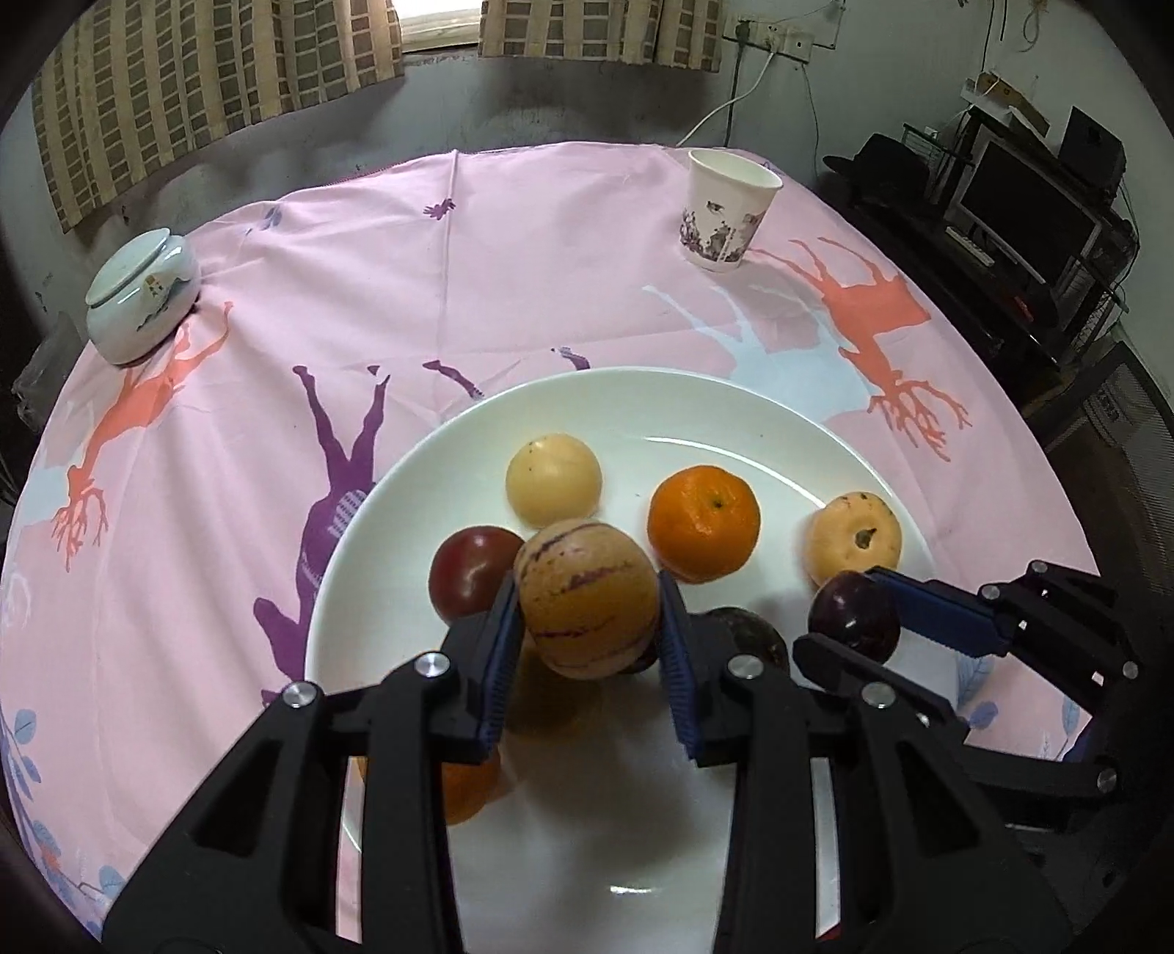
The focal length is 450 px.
Q1. Would a 1 inch slot accommodate the orange fruit near (703,514) widthwise? Write 1 for yes and 0 for no.
A1. 0

Q2. Is it the white plate or the paper cup that's closer to the camera?
A2. the white plate

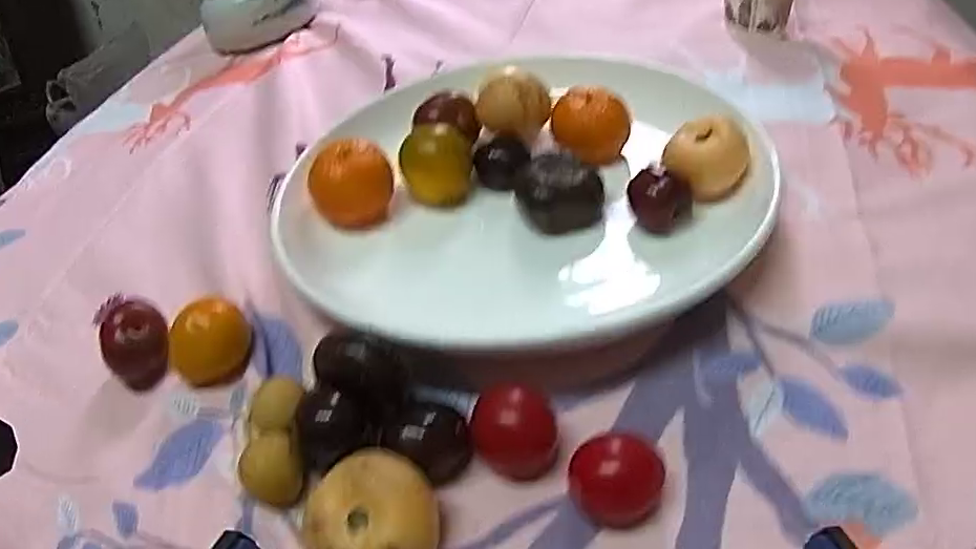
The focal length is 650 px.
Q3. Would a 3 inches slot accommodate the red tomato near (617,474) widthwise? Write 1 for yes and 0 for no.
A3. 1

Q4. Is it the white plate or the red tomato near (617,474) that's closer to the camera?
A4. the red tomato

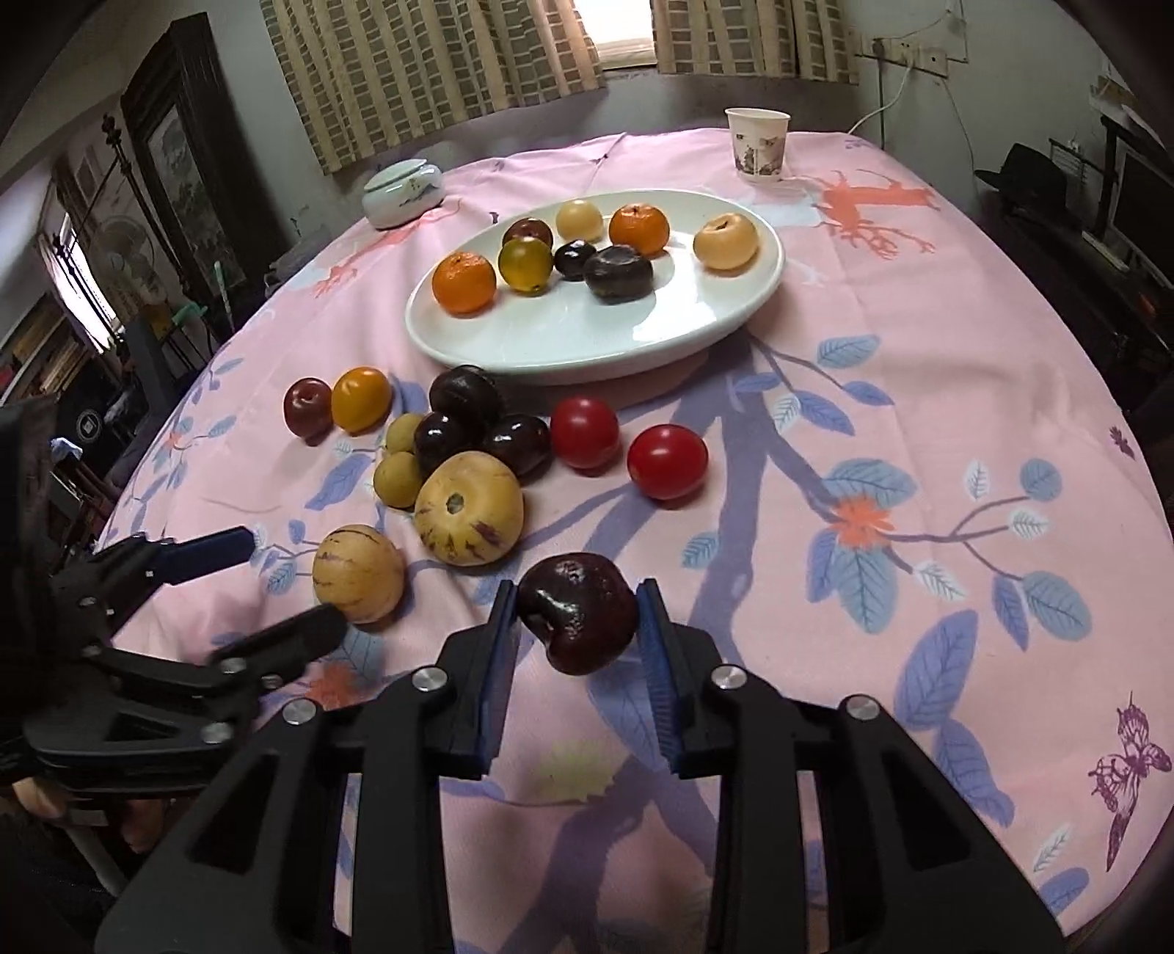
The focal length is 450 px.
Q5. Is it the pale orange round fruit near (462,279) or the red tomato near (666,459) that's closer to the camera?
A5. the red tomato

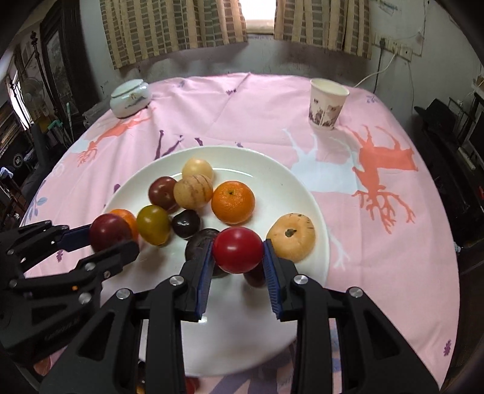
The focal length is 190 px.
Q6. Is it the paper cup or the white plate that's closer to the camera?
A6. the white plate

